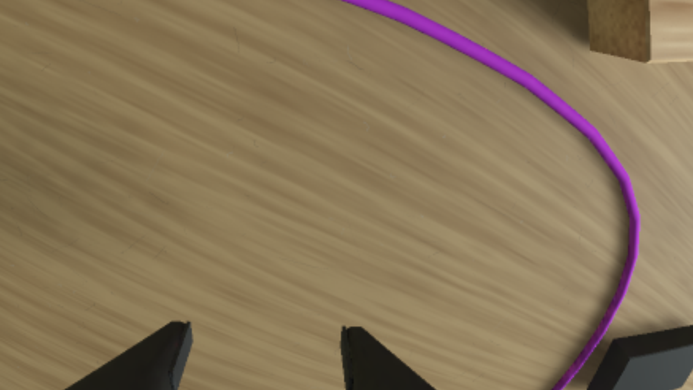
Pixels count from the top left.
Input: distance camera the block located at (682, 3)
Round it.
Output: 5 inches.
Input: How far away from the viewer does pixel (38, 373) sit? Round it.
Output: 8 inches.
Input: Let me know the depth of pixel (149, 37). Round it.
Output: 6 inches.
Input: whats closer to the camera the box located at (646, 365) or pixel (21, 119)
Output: Pixel (21, 119).
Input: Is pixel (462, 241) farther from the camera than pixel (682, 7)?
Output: Yep.
